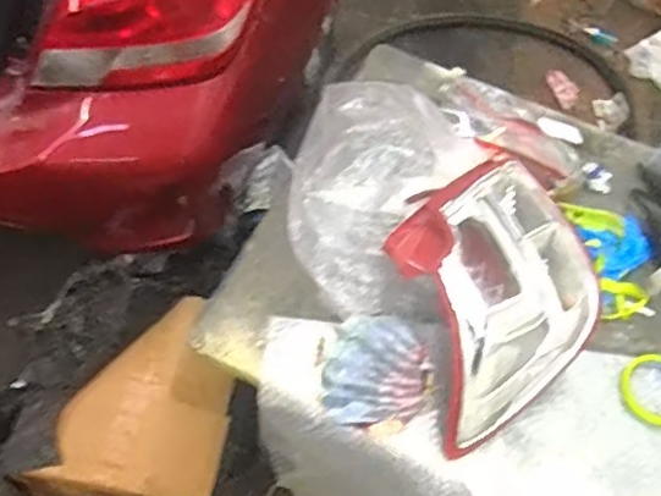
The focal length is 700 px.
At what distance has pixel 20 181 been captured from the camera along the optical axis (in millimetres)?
1254

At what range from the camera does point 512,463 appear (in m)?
0.918

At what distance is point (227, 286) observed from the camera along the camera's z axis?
3.336 ft

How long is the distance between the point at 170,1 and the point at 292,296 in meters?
0.483

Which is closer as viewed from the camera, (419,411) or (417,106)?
(419,411)

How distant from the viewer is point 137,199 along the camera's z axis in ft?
4.534

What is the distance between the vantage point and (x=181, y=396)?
4.322ft

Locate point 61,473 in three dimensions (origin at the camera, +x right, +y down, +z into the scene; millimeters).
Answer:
(-468, 392, 1211)

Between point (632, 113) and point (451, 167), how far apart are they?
1.282m

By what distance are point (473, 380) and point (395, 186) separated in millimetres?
366

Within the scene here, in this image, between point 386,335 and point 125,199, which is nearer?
point 386,335

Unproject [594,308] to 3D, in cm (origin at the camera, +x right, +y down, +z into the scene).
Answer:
(35.1, 8.0, 92.8)

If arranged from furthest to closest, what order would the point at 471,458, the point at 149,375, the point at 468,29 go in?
1. the point at 468,29
2. the point at 149,375
3. the point at 471,458

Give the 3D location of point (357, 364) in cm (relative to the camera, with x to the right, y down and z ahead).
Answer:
(3.7, 15.9, 94.9)

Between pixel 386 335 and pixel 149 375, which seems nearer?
pixel 386 335

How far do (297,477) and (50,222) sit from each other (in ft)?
2.457

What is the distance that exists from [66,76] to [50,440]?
2.092 ft

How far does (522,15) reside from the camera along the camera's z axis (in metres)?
2.362

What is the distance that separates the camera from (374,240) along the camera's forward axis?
105.6cm

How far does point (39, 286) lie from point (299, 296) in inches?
48.06

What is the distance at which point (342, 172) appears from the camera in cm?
111.3

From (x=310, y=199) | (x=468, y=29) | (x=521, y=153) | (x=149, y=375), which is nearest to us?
(x=310, y=199)

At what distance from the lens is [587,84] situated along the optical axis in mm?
2172
